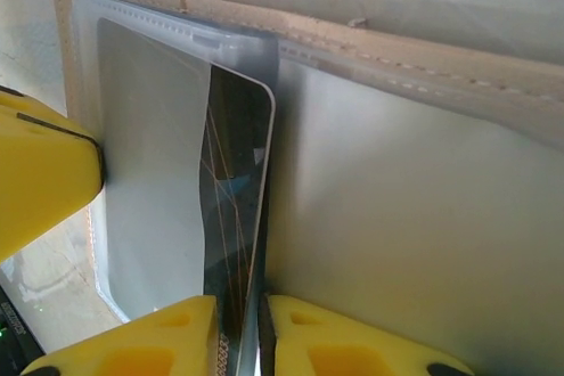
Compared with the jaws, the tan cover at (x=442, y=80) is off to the right.
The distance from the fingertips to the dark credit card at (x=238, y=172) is 3.3 cm.
